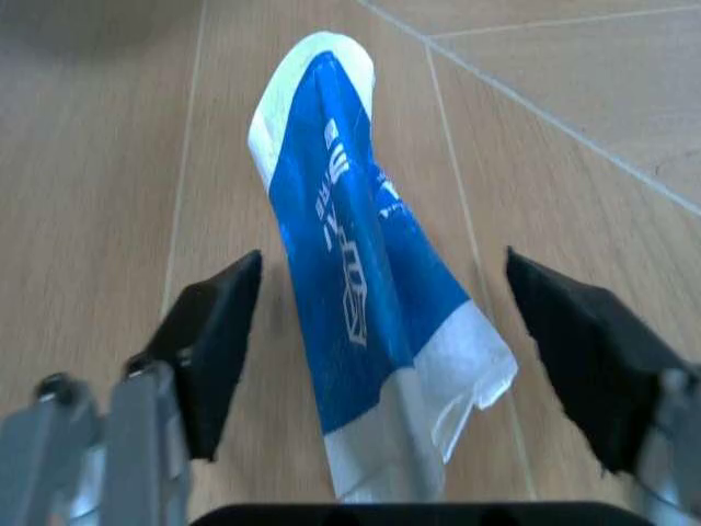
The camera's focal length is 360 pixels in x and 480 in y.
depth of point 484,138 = 21 centimeters
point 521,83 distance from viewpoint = 22 centimeters
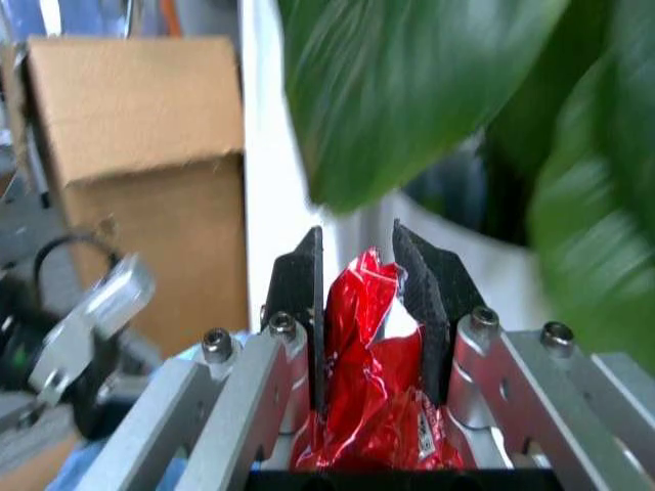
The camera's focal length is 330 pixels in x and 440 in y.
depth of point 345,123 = 19 centimeters
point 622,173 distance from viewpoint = 21 centimeters
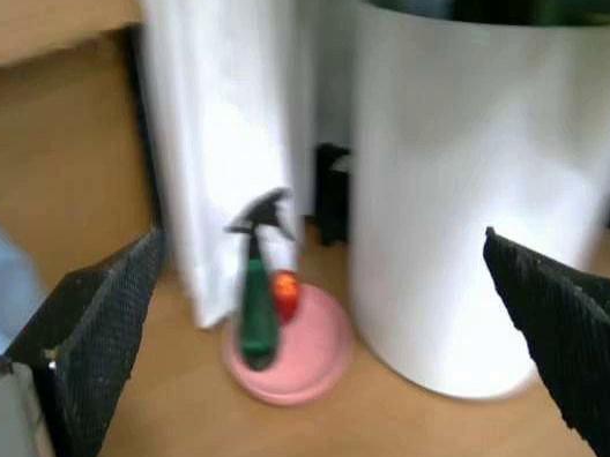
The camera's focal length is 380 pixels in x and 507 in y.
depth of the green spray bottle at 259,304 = 60 centimeters
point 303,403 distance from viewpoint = 61 centimeters
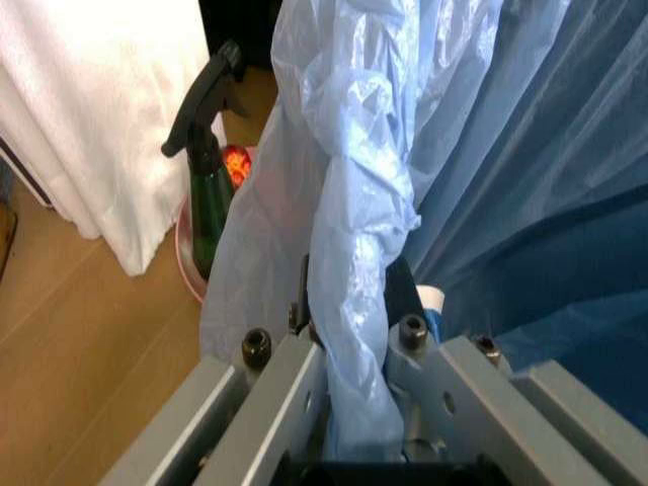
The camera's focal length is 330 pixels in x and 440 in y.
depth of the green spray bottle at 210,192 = 34 centimeters
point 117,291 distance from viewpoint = 44 centimeters
